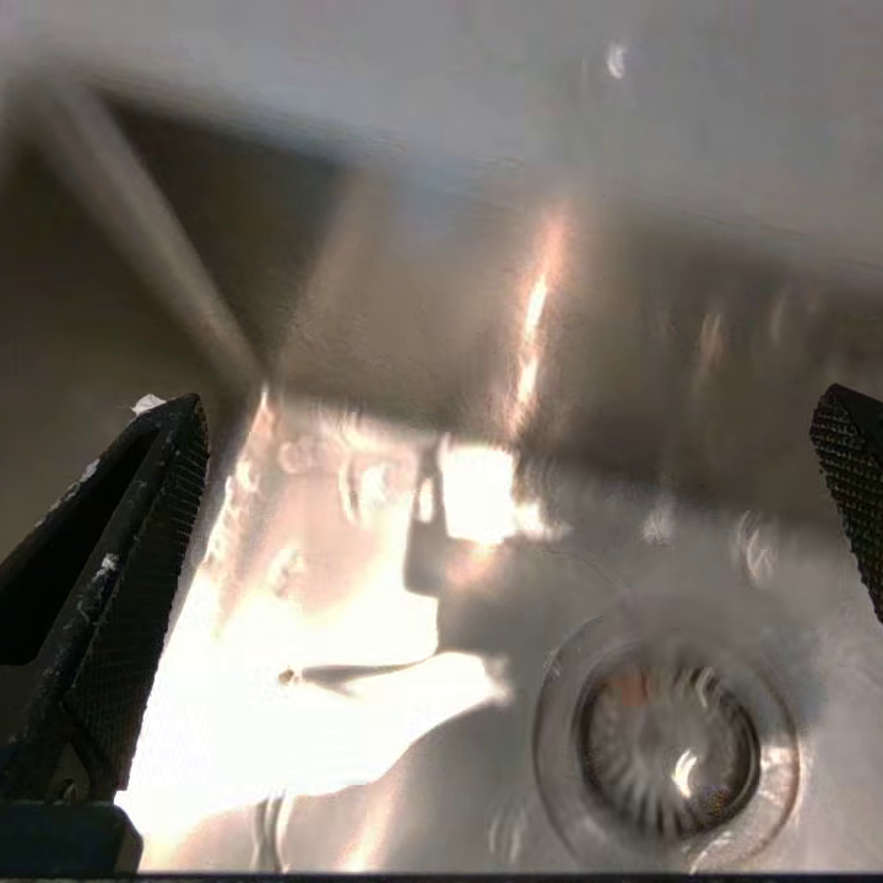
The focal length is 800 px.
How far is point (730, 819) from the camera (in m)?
0.374
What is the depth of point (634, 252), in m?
0.242
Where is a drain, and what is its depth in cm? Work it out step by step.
Pixel: (666, 731)
Edges: (578, 742), (756, 761)
Span in the image = √((756 - 578)² + (761 - 742)²) = 179 px
Real span ≈ 8.6 cm
Depth = focal length · real span / span in the image = 800 · 8.6 / 179 = 38.4 cm
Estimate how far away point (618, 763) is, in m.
0.381
